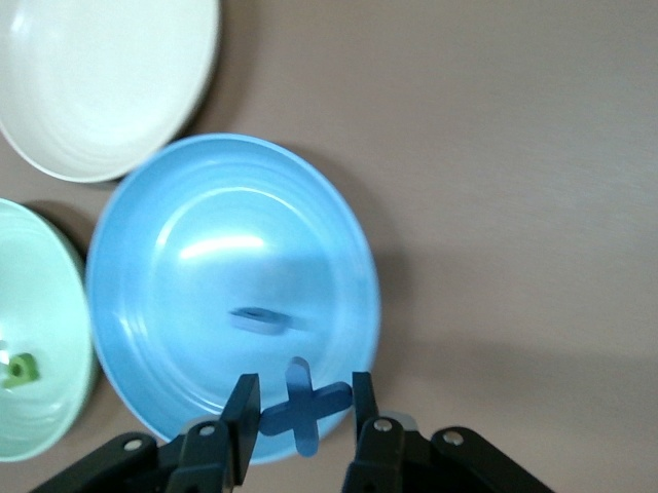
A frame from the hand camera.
From this vantage point, how far off is the surface at (88,43)? About 0.293 meters from the camera.
Not the pixel distance, the real one: how far is the surface at (145,455) from the surface at (628,59)? Roughly 0.261 meters.
Tell me how far into the scene the blue X-shaped letter near (303,406) sits, measured from the camera. 0.146 meters.
